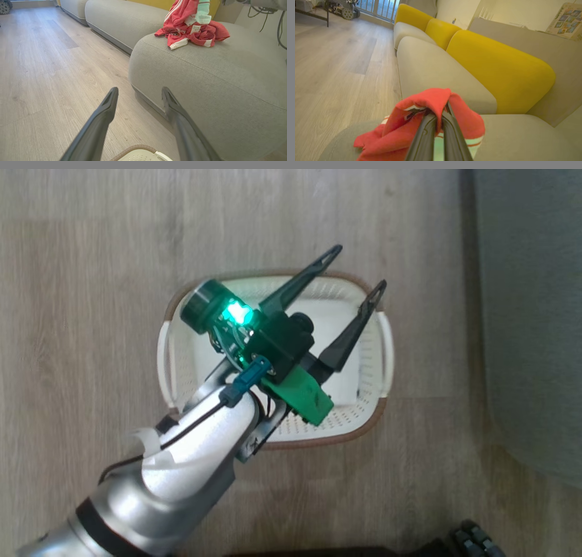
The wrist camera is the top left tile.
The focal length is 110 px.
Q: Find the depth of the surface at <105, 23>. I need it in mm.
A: 1053 mm
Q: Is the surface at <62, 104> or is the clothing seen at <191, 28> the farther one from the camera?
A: The surface at <62, 104>
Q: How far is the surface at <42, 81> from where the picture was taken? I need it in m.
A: 0.656 m
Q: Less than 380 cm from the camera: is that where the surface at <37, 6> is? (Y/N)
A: Y
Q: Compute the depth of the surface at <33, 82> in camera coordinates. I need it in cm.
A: 64.1 cm
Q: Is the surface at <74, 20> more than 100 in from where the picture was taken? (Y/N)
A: N
